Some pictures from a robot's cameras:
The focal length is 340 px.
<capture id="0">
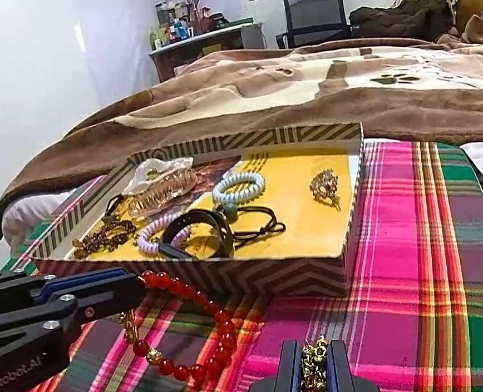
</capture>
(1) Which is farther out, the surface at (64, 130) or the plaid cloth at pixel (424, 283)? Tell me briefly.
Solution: The surface at (64, 130), I'd say.
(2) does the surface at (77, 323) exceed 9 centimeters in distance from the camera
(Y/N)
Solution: Y
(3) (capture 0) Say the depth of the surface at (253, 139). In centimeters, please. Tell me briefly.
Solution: 42.4 centimeters from the camera.
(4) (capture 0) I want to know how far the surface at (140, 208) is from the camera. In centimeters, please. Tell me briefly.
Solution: Estimated at 36.2 centimeters.
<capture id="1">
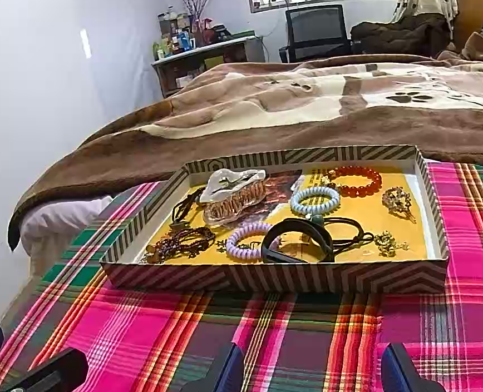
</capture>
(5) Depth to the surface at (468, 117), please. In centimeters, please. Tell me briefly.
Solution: 69.7 centimeters or so.
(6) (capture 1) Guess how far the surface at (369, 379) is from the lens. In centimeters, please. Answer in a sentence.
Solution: It's about 18.3 centimeters away.
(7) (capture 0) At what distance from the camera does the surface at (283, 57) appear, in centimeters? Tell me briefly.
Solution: 157.7 centimeters or so.
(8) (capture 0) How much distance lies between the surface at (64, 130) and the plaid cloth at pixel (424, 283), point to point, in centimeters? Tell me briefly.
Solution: Just about 189.6 centimeters.
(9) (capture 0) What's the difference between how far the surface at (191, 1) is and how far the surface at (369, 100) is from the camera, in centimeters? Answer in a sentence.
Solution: The gap is 176.3 centimeters.
